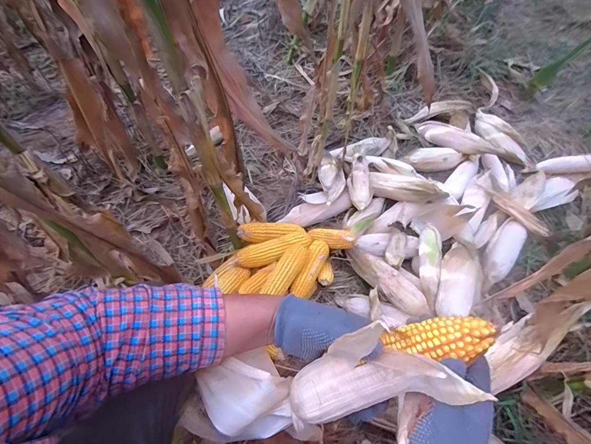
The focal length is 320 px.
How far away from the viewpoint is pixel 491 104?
1.220 m

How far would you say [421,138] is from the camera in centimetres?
116.6

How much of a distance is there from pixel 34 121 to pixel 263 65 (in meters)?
0.964

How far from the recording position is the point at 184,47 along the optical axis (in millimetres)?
431

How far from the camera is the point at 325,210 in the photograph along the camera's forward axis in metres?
0.960

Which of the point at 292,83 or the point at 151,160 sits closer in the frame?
the point at 151,160

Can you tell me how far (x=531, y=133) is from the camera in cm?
117.5

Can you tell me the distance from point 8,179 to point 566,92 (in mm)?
1785

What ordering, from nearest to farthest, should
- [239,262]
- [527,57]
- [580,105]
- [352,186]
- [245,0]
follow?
[239,262] → [352,186] → [580,105] → [527,57] → [245,0]

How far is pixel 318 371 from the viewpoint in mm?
329

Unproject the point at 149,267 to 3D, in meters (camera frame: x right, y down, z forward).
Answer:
(-0.243, 0.076, 0.527)

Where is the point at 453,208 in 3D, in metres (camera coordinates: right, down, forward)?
(0.436, -0.038, 0.872)

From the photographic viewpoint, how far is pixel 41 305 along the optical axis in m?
0.290

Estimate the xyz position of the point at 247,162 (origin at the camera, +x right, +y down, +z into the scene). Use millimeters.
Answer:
(-170, -212, 1126)

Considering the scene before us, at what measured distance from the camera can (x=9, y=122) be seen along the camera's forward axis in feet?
3.933

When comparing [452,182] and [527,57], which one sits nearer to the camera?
[452,182]

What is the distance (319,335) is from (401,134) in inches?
39.69

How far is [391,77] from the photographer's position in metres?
1.315

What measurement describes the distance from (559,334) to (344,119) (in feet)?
2.935

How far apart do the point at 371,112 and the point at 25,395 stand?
1183mm

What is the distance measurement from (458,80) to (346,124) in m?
0.538

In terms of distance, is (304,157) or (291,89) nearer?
(304,157)

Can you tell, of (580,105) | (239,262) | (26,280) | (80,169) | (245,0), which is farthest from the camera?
(245,0)
